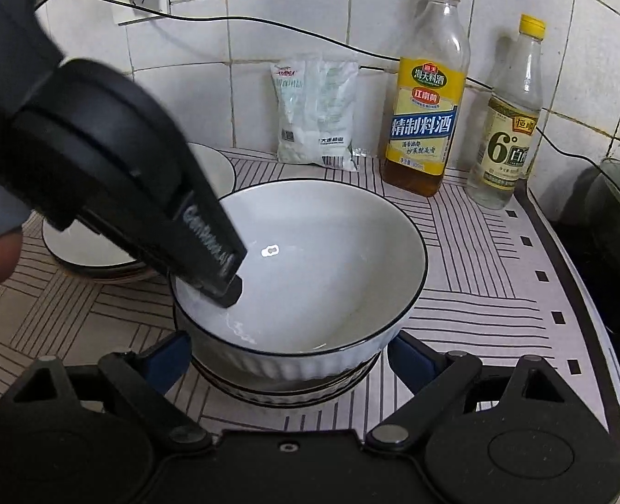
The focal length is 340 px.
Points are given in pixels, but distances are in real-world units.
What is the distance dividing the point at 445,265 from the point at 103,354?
1.024 ft

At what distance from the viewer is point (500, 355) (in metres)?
0.241

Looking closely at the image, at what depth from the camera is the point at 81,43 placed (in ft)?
1.168

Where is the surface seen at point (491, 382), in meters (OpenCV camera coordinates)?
(0.051, 0.036, 0.080)

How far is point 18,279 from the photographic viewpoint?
264mm

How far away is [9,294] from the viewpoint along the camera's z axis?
248mm

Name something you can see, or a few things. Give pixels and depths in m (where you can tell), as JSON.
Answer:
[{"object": "yellow-labelled bottle", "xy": [426, 99], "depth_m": 0.328}, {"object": "clear vinegar bottle", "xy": [510, 122]}, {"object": "white bag", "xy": [316, 113], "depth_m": 0.379}]

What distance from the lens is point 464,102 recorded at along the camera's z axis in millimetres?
395

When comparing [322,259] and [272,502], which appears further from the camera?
[322,259]

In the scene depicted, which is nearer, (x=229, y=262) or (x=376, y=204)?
(x=229, y=262)

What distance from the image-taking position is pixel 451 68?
298 mm

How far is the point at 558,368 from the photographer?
0.754 ft

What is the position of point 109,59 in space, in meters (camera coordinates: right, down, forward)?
(-0.288, -0.285, 0.379)

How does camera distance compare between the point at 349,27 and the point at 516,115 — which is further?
the point at 349,27

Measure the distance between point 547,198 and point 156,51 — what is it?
64.2 centimetres

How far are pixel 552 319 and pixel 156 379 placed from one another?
0.336m

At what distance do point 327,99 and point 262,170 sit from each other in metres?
0.122

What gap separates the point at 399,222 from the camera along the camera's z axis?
155mm
